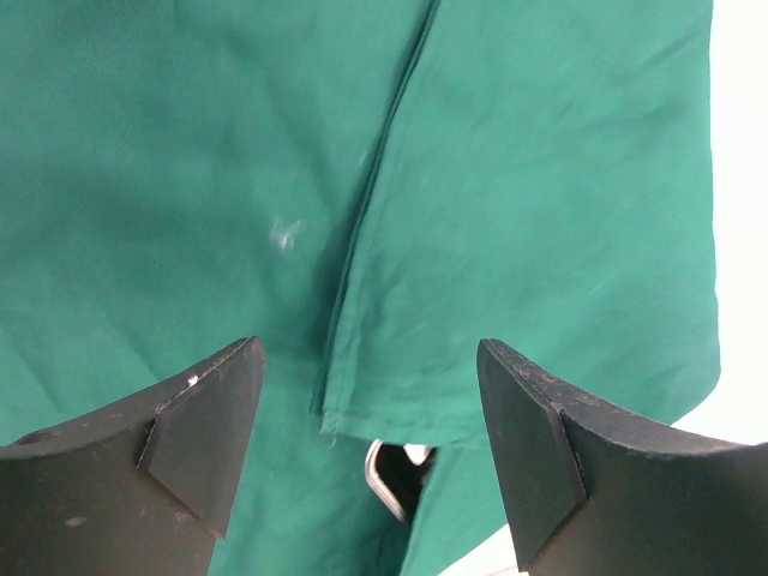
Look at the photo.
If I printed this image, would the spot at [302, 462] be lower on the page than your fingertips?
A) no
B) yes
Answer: B
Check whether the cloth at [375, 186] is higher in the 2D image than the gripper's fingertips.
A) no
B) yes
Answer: B
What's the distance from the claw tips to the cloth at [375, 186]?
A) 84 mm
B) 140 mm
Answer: A
